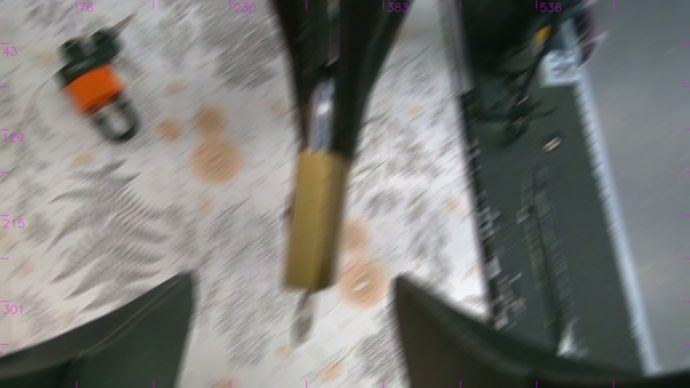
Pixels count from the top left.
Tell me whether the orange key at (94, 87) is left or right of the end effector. Left
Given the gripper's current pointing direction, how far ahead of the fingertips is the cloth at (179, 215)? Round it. Approximately 6in
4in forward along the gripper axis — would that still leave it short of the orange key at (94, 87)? Yes
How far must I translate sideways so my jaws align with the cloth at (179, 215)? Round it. Left 4in
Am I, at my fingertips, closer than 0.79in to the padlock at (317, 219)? No
